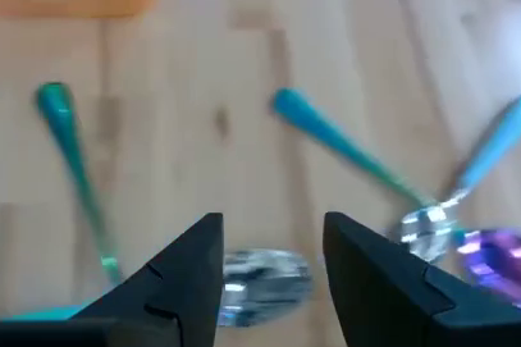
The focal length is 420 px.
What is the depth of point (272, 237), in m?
0.234
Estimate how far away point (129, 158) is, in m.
0.243
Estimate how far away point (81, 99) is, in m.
0.253
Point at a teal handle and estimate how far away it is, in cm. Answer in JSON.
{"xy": [292, 106], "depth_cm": 25.9}
